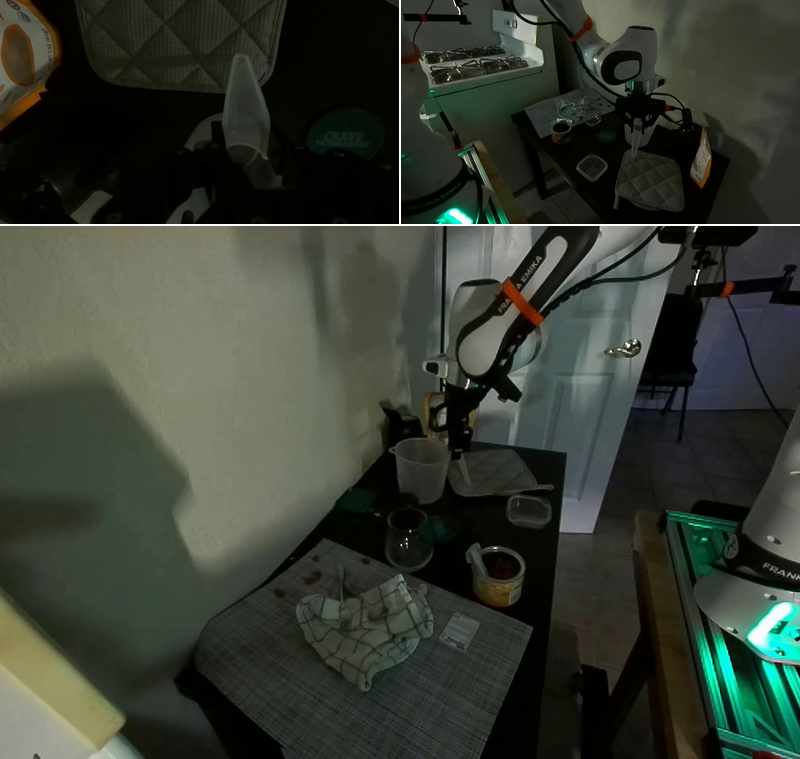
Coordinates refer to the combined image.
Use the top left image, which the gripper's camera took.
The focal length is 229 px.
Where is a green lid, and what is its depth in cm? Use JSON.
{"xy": [346, 133], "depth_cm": 27.2}
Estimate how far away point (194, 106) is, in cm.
27.8
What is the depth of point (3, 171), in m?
0.23
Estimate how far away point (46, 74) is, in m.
0.26
